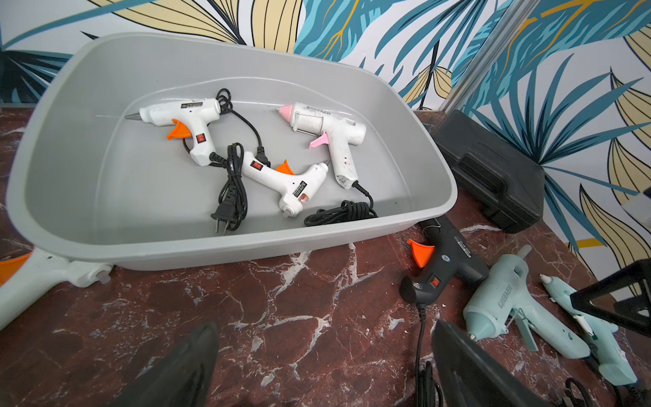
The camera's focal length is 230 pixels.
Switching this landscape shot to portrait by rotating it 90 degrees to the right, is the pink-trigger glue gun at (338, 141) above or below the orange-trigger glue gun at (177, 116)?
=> Below.
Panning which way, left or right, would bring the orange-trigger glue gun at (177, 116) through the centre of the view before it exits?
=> Left.
